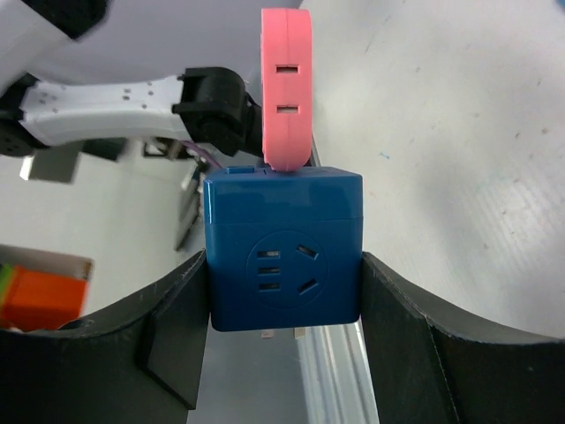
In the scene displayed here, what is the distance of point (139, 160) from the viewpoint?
285.9 cm

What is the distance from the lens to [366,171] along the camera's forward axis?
1.106 ft

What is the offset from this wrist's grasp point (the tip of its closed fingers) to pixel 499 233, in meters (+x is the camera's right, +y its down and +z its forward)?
(0.131, -0.008, 0.064)

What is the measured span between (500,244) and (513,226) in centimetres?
1.3

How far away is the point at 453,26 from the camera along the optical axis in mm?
283

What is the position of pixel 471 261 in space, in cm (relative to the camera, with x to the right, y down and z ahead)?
(11.9, 2.8, 22.5)

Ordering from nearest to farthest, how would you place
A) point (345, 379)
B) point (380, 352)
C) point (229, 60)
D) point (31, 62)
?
point (380, 352)
point (345, 379)
point (31, 62)
point (229, 60)

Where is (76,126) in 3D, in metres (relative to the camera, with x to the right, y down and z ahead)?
(-0.256, -0.109, 0.413)

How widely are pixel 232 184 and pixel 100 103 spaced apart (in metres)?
0.361

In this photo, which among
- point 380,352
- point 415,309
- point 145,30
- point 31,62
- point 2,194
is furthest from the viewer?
point 2,194

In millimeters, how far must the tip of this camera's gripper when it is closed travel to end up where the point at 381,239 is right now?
169

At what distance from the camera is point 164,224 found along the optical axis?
2689 mm

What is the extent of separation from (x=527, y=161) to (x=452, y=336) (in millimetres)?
194

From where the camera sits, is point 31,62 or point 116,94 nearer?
point 31,62

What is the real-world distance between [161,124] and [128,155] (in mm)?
2715

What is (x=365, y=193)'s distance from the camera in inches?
13.04

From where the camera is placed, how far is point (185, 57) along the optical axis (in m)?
0.663

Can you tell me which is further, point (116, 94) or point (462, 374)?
point (116, 94)

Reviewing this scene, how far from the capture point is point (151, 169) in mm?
2873

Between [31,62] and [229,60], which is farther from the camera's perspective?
[229,60]

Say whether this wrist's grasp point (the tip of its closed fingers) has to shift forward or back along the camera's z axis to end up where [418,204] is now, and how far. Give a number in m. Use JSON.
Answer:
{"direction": "forward", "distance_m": 0.124}

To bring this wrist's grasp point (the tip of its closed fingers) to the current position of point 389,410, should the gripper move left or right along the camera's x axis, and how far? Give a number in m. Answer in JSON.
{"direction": "right", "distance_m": 0.031}

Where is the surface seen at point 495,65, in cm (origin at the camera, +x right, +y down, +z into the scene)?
(14.5, -10.7, 24.1)

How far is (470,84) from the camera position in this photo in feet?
0.840

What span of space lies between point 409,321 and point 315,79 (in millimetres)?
448

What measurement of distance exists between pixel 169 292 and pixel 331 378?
0.834 feet

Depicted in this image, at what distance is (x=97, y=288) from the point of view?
2272 mm
